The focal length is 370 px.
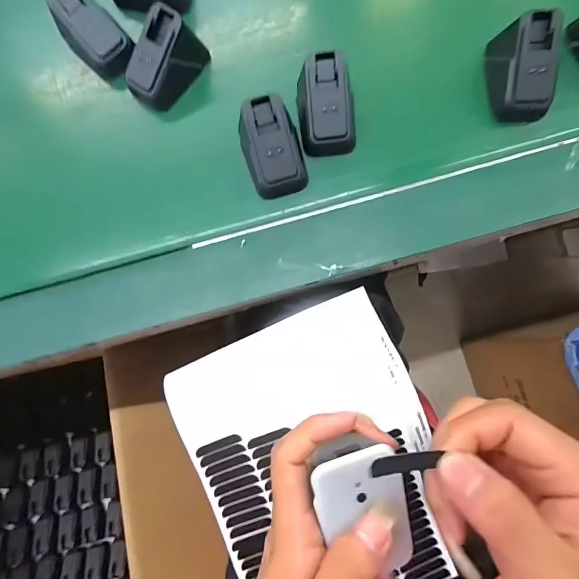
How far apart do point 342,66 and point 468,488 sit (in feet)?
0.89

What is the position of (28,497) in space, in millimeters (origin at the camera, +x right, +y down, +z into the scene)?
(-502, 401, 720)

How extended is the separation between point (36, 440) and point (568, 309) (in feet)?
4.25

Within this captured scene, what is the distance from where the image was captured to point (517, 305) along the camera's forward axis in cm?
106.8

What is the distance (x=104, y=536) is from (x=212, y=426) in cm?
63.0

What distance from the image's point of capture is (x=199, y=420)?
291 millimetres

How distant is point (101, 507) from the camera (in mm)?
725

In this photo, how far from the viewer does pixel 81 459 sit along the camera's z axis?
715 millimetres

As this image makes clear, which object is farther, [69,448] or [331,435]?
[69,448]

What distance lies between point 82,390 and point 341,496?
0.74 meters

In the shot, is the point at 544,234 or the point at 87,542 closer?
the point at 87,542

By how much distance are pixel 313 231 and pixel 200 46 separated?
183 mm

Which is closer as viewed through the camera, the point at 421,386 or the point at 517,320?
the point at 421,386

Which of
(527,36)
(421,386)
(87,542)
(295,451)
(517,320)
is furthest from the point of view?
(517,320)

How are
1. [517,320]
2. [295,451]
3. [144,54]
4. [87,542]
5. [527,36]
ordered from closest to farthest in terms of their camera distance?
[295,451] < [527,36] < [144,54] < [87,542] < [517,320]

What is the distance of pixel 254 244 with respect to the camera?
0.29 m

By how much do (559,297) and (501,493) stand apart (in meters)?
1.07

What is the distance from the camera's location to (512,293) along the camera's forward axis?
1.07m

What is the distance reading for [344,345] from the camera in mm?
292

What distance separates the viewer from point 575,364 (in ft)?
1.84

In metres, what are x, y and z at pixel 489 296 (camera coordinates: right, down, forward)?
(0.583, 0.022, 1.089)

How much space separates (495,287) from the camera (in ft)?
3.55

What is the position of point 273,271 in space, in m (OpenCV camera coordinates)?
(-0.012, -0.014, 0.285)
